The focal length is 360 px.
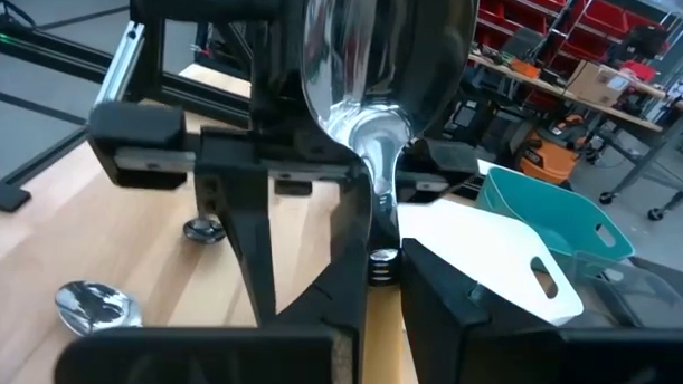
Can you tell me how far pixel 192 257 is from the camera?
0.349 meters

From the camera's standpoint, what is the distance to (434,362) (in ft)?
0.238

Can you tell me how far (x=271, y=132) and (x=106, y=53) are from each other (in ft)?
1.853

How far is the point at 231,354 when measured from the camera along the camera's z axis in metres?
0.036

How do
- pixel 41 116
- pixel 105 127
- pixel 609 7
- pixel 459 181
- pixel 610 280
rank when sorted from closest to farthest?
1. pixel 105 127
2. pixel 459 181
3. pixel 610 280
4. pixel 41 116
5. pixel 609 7

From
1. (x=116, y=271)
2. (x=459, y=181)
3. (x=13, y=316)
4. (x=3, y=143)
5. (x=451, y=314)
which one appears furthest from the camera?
(x=3, y=143)

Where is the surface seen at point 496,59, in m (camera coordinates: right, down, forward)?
(1.217, -1.038, 2.814)

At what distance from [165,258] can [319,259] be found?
15.2 cm

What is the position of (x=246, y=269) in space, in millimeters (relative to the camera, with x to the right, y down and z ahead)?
(-41, 34, 157)

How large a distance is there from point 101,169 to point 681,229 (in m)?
4.174

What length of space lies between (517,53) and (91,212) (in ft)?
12.208

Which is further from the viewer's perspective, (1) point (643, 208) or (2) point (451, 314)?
(1) point (643, 208)

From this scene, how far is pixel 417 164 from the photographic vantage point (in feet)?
0.614

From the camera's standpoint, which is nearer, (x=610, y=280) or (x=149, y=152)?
(x=149, y=152)

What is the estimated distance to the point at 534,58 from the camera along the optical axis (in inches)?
131.97

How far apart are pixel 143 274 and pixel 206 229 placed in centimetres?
7.0

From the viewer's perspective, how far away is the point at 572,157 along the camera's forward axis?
2758mm

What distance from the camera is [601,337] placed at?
0.114 ft

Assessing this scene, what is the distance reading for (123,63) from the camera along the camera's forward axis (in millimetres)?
478

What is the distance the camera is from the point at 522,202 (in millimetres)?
590

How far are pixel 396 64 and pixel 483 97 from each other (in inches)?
116.50

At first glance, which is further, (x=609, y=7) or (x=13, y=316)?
(x=609, y=7)

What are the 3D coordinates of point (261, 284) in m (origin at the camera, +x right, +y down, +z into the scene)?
(-0.034, 0.039, 0.156)
